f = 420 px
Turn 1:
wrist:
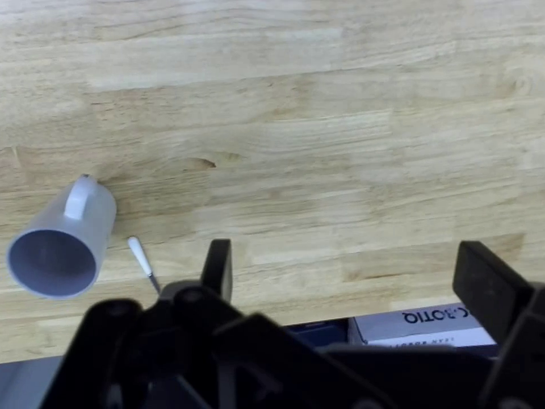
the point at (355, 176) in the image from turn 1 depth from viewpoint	538 mm
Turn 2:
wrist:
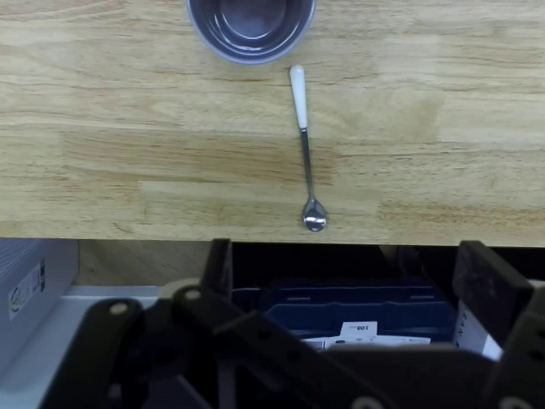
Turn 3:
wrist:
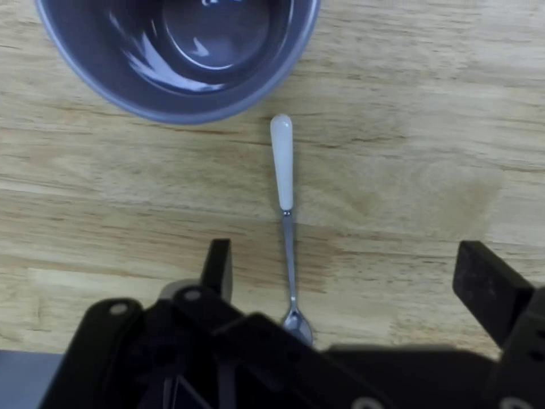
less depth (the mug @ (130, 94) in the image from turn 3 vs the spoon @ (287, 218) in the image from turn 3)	the mug
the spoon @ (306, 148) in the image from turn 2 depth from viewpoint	431 mm
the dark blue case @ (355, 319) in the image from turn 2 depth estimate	783 mm
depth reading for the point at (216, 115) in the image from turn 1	481 mm
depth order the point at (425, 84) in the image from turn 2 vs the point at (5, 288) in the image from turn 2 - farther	the point at (5, 288) in the image from turn 2
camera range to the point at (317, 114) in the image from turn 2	420 mm
